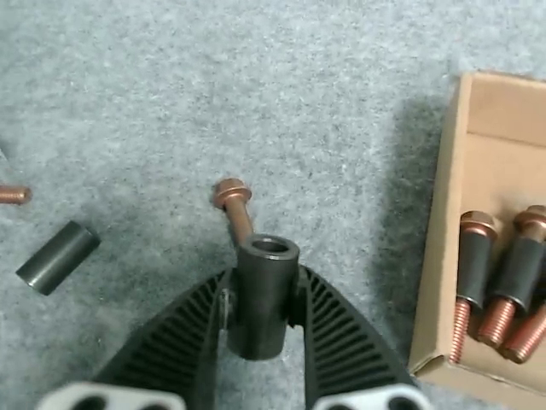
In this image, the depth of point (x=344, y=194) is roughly 21.0 cm.
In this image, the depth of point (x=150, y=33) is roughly 29.3 cm.
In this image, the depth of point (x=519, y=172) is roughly 21.4 cm.
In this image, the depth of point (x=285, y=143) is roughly 23.1 cm.
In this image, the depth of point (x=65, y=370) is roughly 16.2 cm.
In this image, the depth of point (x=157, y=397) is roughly 7.1 cm.
